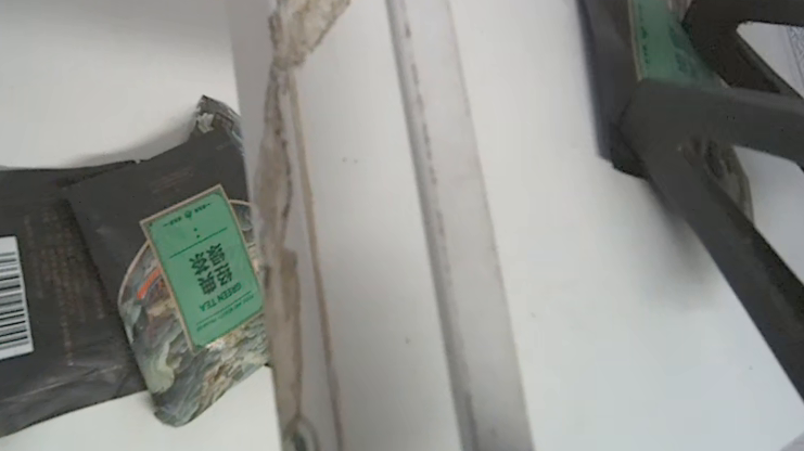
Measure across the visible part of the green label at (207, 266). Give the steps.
True span ≈ 4.9 cm
Edge pixels: (181, 203), (234, 329)
Span in pixels = √((234 - 181)² + (329 - 203)²) = 137 px
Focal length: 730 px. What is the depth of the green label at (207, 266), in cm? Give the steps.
Depth = focal length · true span / span in pixels = 730 · 4.9 / 137 = 26.1 cm
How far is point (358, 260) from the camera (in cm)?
10.9
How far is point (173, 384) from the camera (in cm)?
25.7
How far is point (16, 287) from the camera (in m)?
0.234
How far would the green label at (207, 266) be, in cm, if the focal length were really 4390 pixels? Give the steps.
Depth = focal length · true span / span in pixels = 4390 · 4.9 / 137 = 157.0 cm
